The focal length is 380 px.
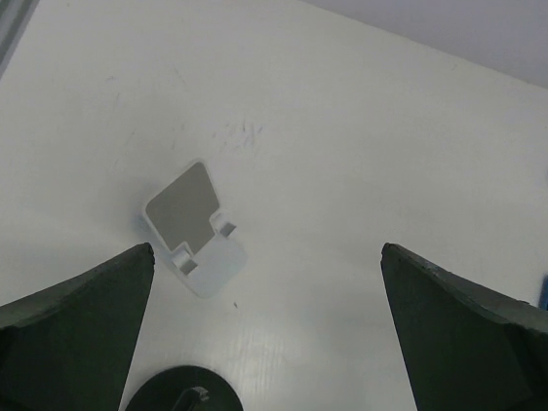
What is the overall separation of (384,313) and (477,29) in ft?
1.386

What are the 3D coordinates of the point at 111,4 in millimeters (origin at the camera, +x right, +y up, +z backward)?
(-197, 244, -460)

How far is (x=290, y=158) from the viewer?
1.503 ft

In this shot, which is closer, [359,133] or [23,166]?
[23,166]

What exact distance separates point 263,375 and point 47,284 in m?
0.224

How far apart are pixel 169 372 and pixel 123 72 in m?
0.328

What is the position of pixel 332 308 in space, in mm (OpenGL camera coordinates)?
(64, -112, -416)

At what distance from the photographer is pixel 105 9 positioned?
45.5 cm

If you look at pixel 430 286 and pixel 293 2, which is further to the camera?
pixel 293 2

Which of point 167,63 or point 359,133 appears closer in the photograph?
point 167,63

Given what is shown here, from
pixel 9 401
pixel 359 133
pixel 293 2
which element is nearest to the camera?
pixel 9 401

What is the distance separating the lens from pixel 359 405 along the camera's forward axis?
15.42 inches

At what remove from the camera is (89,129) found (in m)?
0.406

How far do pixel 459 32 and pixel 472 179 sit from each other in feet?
0.715

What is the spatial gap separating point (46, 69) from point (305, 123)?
300mm

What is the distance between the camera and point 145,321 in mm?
364

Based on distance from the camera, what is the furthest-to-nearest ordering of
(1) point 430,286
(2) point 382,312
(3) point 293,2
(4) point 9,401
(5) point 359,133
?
(3) point 293,2
(5) point 359,133
(2) point 382,312
(1) point 430,286
(4) point 9,401

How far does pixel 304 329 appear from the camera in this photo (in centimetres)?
40.1

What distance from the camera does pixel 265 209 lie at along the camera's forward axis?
43.0cm

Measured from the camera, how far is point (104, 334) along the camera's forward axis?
0.345 feet

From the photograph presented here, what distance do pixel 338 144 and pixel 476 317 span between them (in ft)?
1.364

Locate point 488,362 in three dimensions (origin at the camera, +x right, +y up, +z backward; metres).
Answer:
(0.043, -0.032, -0.077)

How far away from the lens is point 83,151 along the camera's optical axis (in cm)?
39.8
